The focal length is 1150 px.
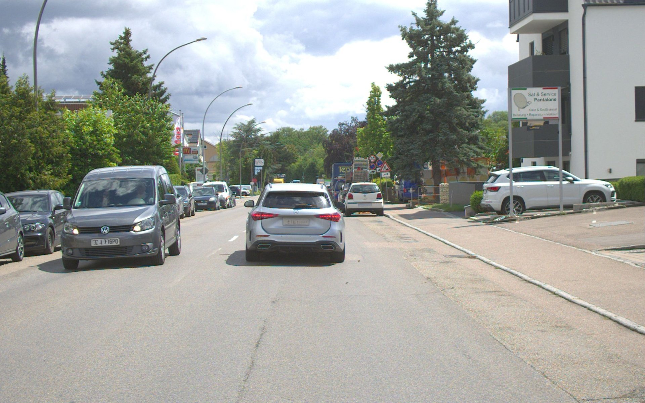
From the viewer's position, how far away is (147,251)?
20.1m

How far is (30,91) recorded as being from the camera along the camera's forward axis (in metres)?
39.5

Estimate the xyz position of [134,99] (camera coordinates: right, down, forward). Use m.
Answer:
(-10.68, -5.56, 66.02)

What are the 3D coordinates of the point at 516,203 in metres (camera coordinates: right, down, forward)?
(6.33, 0.20, 37.13)

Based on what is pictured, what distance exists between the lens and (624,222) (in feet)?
97.2

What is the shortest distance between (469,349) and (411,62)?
186 ft

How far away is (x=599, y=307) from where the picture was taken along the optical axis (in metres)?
13.7

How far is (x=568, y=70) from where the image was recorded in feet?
153

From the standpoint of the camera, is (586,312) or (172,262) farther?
(172,262)

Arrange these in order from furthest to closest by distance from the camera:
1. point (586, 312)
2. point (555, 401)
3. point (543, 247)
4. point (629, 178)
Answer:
point (629, 178)
point (543, 247)
point (586, 312)
point (555, 401)

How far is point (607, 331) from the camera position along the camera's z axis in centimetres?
1169

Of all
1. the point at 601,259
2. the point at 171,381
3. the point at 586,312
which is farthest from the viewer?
the point at 601,259

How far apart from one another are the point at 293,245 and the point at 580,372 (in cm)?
1073

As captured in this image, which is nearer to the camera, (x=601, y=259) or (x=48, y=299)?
(x=48, y=299)

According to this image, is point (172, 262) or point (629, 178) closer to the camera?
point (172, 262)

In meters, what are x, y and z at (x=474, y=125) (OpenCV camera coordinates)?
(8.65, -4.04, 64.61)

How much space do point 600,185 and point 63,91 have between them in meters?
18.9

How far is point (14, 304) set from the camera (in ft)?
46.9

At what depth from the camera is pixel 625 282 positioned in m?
16.5

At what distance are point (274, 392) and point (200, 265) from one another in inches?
460

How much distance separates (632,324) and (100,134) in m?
38.9

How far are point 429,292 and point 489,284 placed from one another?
1568mm

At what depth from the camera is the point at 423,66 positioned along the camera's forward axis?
64.5 m
